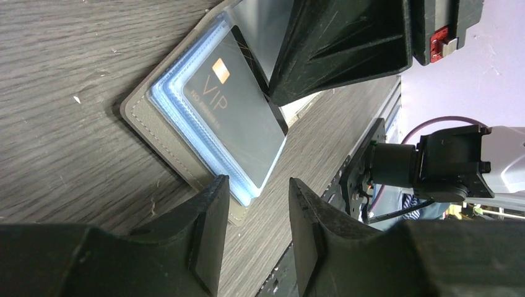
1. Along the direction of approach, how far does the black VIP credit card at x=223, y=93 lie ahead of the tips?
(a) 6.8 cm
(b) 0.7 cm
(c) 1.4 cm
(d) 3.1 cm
d
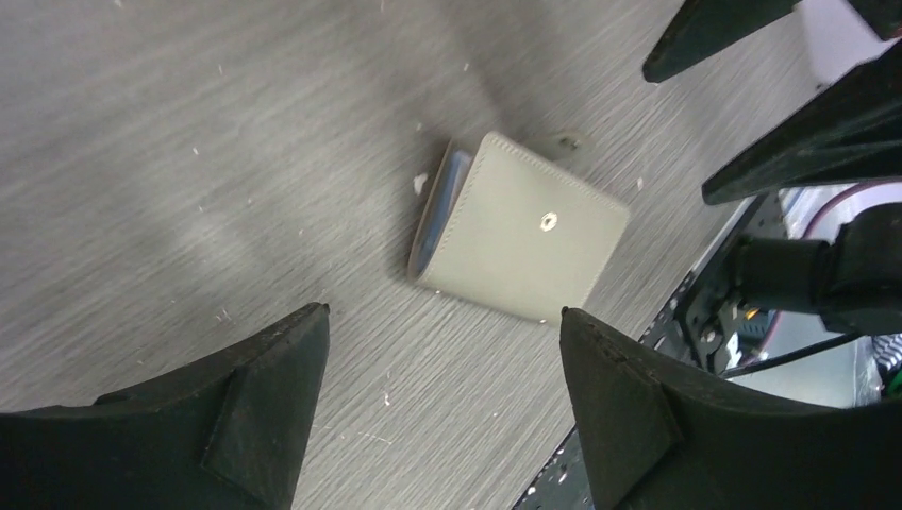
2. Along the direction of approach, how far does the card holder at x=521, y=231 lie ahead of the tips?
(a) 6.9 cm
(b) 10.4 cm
a
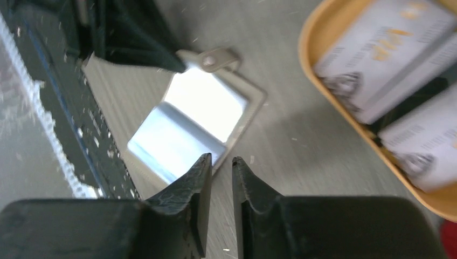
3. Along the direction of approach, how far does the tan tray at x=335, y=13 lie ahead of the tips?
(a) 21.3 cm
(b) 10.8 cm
b
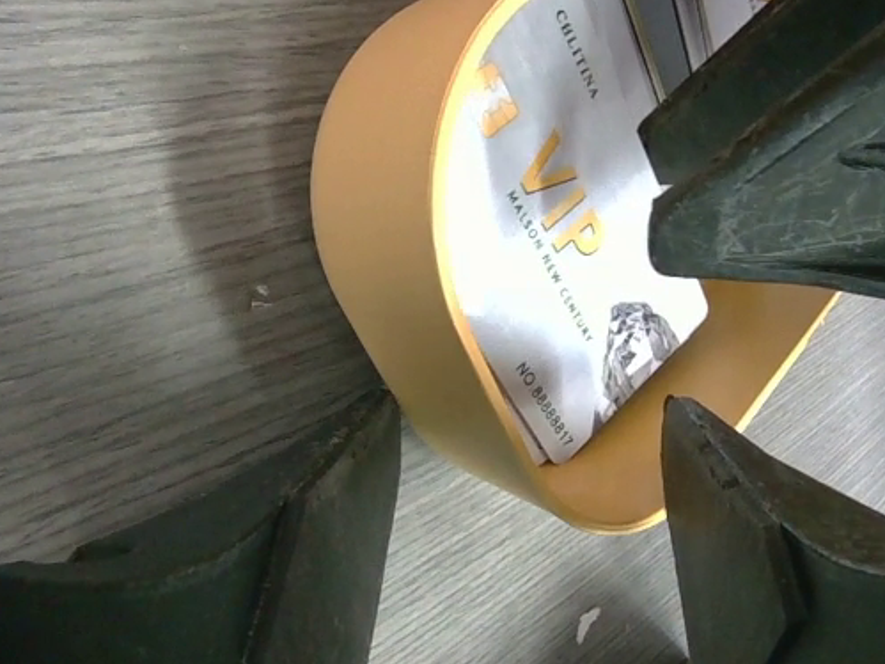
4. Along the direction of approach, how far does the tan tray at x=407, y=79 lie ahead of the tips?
1.3 cm
